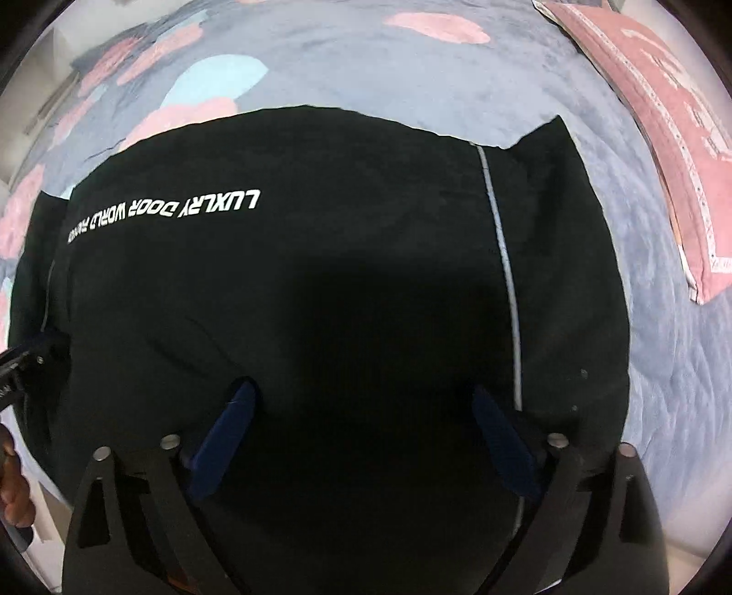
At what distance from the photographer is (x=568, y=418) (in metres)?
0.095

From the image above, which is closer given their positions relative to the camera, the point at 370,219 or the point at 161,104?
the point at 370,219

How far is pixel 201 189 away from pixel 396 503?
0.514 feet

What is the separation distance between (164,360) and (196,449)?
0.159ft

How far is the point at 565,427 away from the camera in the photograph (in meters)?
0.094

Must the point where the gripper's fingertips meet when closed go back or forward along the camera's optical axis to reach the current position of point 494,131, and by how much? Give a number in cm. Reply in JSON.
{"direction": "forward", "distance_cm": 6.5}

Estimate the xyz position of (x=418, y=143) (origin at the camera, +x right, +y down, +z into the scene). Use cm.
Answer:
(2.8, -8.0, 12.1)

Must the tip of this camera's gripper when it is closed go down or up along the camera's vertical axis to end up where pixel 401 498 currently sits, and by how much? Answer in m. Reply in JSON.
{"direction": "down", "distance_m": 0.041}

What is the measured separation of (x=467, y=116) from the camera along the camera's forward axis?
7.82 inches

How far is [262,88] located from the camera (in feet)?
0.706

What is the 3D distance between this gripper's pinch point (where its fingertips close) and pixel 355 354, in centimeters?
3.2

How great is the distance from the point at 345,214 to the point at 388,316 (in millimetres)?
44

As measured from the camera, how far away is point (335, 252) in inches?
4.22

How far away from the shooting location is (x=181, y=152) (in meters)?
0.106

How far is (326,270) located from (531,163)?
12.7cm

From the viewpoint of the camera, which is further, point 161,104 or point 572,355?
point 161,104

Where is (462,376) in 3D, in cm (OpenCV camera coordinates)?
(4.0, 2.8, 10.5)

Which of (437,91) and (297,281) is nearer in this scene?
(297,281)

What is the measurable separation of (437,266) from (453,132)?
0.162 meters

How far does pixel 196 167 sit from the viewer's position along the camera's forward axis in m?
0.105

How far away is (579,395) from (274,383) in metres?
0.133

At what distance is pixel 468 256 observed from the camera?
0.113 meters

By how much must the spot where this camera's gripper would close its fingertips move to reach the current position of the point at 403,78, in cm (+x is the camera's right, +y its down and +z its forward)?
(4.0, -26.2, 8.1)

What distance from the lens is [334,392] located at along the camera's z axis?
0.102m

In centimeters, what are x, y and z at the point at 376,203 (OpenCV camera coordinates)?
(0.6, -4.3, 11.2)
